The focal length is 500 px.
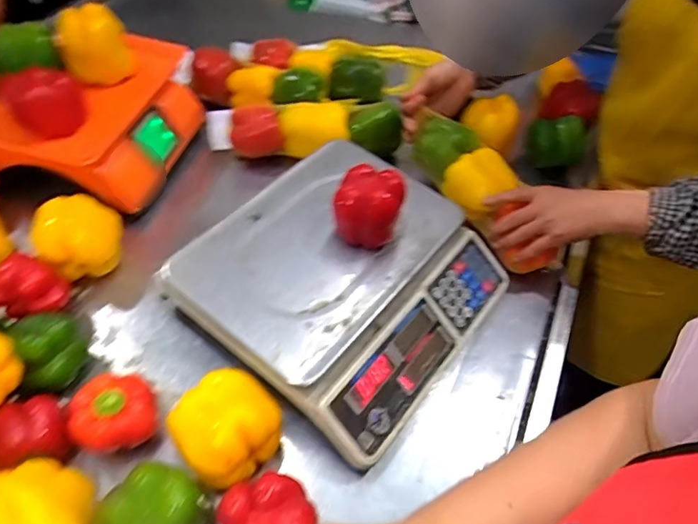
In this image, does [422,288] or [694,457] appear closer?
[694,457]

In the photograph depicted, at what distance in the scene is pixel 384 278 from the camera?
0.58 m

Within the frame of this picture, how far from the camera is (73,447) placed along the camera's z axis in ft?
1.66

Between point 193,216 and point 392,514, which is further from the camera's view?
point 193,216

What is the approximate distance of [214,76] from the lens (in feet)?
2.64

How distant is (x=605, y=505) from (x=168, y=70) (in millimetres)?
770

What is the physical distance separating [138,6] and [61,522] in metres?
1.27

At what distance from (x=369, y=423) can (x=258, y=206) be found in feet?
0.94

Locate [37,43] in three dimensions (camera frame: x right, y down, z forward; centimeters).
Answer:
(-39.1, -27.3, 62.8)

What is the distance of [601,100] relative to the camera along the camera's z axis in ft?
2.92

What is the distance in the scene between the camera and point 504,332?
2.205 feet

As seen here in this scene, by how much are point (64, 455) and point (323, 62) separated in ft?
2.17

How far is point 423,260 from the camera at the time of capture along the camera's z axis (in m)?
0.60

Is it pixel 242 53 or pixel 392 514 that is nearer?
pixel 392 514

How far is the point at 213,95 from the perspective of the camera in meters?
0.83

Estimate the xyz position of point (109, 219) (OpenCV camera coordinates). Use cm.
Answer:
(-30.6, -5.5, 64.1)

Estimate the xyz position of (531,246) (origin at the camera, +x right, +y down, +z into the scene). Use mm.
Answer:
(241, -20, 662)

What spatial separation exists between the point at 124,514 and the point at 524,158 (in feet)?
2.57

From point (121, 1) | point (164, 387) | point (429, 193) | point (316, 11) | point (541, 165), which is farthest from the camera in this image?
point (121, 1)

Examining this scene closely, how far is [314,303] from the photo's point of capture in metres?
0.54

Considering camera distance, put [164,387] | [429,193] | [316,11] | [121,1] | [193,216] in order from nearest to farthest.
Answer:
1. [164,387]
2. [429,193]
3. [193,216]
4. [316,11]
5. [121,1]

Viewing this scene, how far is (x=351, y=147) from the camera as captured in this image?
2.219ft

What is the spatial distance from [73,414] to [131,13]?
116.5 cm
